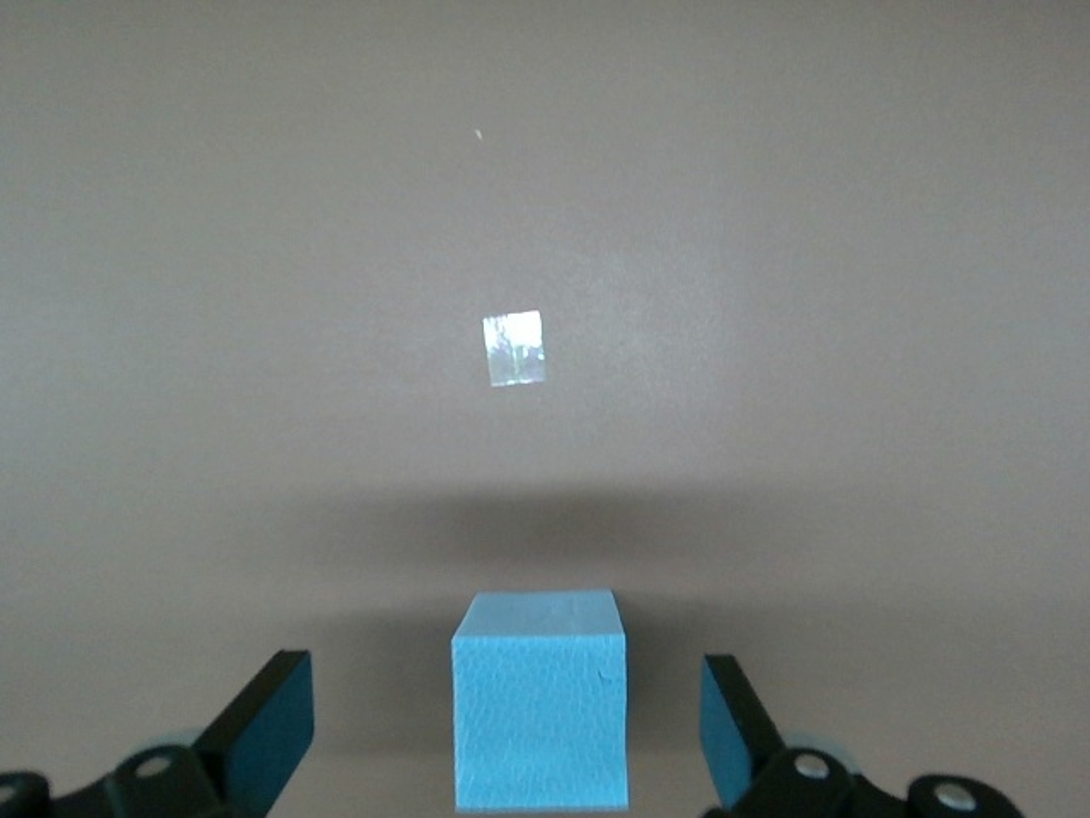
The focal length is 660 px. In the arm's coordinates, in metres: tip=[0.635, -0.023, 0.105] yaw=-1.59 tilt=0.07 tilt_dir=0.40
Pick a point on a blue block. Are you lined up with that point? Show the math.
Blue block: at (539, 656)
Spot straight below the gripper: (535, 556)
Gap right in the image ≈ 0.004 m
Gap up in the image ≈ -0.017 m
Image right, in the arm's axes = (cos(yaw), sin(yaw)) = (cos(-1.59), sin(-1.59)) = (-0.019, -1.000)
Image up, in the arm's axes = (-sin(yaw), cos(yaw)) = (1.000, -0.019)
Move = gap right × image right + gap up × image up = 0.004 × (-0.019, -1.000) + (-0.017) × (1.000, -0.019) = (-0.017, -0.004) m
New position = tip + move = (0.635, -0.023) + (-0.017, -0.004) = (0.618, -0.027) m
Distance to move = √((-0.017)² + (-0.004)²) = 0.017 m
Lined up (within 0.02 m)? 0.017 < 0.02, so yes
